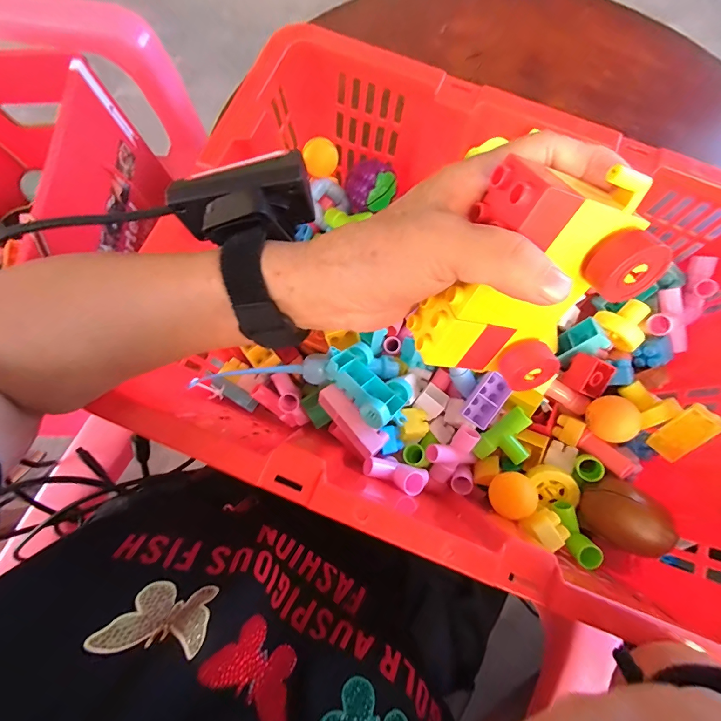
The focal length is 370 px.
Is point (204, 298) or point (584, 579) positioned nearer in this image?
point (204, 298)

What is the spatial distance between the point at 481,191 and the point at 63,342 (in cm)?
21.3

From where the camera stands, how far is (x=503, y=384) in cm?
32.5

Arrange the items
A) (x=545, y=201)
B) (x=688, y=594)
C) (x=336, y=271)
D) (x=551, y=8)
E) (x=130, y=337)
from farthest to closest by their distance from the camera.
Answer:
(x=551, y=8) → (x=688, y=594) → (x=130, y=337) → (x=336, y=271) → (x=545, y=201)

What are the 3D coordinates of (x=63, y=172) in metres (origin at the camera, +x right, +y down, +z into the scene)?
(-0.318, -0.201, 0.393)

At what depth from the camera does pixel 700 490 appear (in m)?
0.284

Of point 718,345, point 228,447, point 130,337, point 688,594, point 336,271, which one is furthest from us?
point 718,345

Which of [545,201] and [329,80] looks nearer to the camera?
[545,201]

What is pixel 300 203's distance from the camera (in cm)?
19.2

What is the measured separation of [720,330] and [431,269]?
0.336 metres

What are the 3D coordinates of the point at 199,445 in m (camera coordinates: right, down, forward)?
(-0.100, 0.053, 0.229)

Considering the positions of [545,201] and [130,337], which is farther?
[130,337]

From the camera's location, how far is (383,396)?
0.318 m

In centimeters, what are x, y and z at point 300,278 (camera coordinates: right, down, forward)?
(-2.7, -3.7, 16.6)

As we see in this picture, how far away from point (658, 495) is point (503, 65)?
1.846 feet

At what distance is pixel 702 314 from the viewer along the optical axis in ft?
1.123

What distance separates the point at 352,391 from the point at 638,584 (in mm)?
266

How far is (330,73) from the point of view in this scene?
322 mm

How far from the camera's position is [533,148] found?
160mm

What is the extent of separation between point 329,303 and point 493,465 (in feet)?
0.772

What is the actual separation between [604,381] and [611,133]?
0.671 feet

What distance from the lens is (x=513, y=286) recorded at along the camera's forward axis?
0.459ft

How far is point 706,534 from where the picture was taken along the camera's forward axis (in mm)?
268
